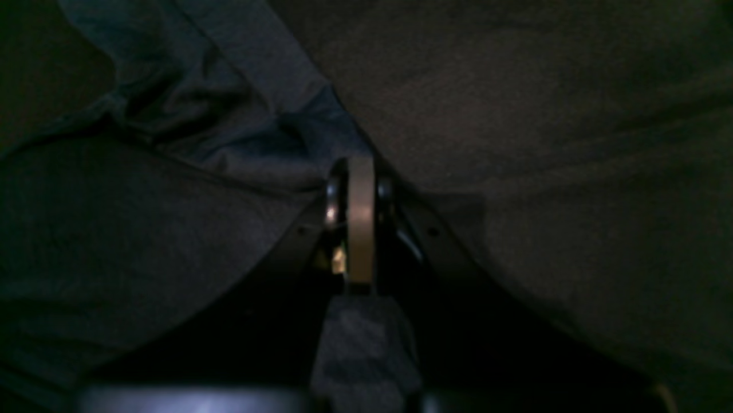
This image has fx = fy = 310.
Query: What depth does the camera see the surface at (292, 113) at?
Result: 0.166 metres
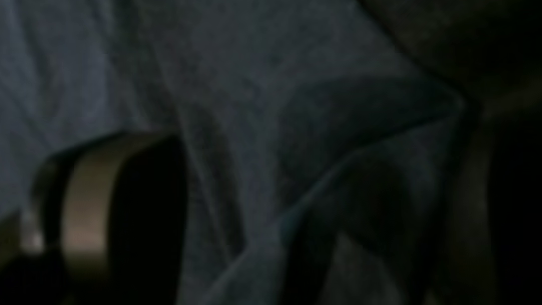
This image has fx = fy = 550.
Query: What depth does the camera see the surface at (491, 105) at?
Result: 0.090 metres
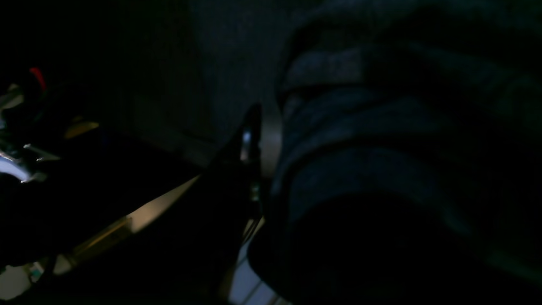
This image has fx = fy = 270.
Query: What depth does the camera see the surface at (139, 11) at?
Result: 0.221 metres
